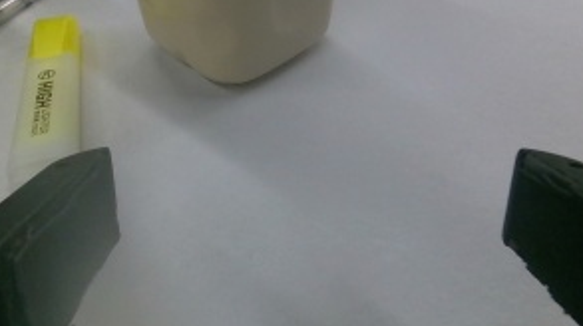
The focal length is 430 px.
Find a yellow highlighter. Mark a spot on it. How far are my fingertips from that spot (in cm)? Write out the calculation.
Where the fingertips would meet: at (303, 169), depth: about 11.2 cm
Yellow highlighter: at (46, 140), depth: about 16.6 cm
Forward = object depth - fingertip depth = 16.6 - 11.2 = 5.4 cm
Right of the fingertips: about -9.5 cm
Down from the fingertips: about -0.7 cm
Distance = sqrt(forward^2 + right^2 + down^2) = sqrt(5.4^2 + (-9.5)^2 + (-0.7)^2) = 10.9 cm
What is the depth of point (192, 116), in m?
0.196
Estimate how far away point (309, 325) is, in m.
0.130
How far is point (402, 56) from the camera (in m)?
0.226
